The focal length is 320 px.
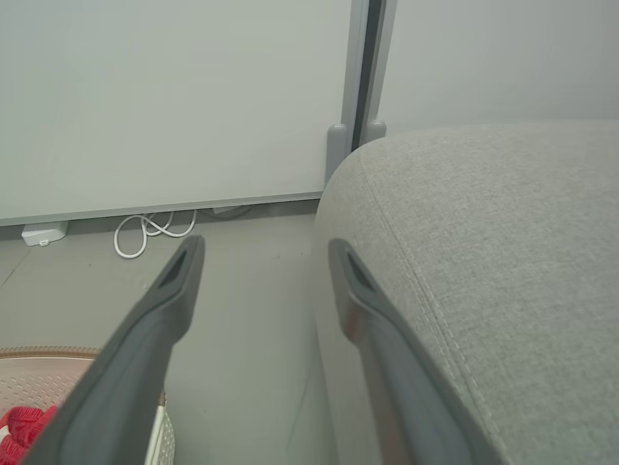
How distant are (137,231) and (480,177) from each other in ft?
2.413

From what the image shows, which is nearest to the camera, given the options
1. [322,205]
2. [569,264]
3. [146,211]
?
[569,264]

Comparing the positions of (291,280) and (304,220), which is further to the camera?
(304,220)

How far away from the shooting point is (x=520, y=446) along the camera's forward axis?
0.140 m

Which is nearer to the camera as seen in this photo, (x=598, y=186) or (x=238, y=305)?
(x=598, y=186)

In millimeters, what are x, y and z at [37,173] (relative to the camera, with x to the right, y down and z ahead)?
(-574, -125, 590)

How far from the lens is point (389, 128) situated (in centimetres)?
67.6

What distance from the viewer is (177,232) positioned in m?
0.739

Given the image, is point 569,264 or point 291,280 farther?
point 291,280

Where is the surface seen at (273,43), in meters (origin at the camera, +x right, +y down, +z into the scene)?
(-0.061, -0.323, 0.529)

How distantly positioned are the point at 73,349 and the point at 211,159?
0.429m

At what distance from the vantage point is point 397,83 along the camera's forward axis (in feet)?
2.023

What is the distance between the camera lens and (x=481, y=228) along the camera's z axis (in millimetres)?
226

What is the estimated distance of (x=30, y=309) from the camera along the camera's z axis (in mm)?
557

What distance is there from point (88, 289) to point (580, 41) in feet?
3.530

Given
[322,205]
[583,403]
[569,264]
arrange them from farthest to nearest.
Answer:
1. [322,205]
2. [569,264]
3. [583,403]

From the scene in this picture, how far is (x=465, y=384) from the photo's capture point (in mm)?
165

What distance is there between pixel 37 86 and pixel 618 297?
77.3 centimetres

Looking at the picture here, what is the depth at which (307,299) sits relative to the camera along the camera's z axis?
0.612 meters

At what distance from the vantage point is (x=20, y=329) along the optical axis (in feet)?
1.721

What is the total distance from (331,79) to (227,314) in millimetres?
477

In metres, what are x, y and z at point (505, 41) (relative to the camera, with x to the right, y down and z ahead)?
(0.354, -0.345, 0.596)

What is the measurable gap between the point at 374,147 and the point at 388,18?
324 millimetres
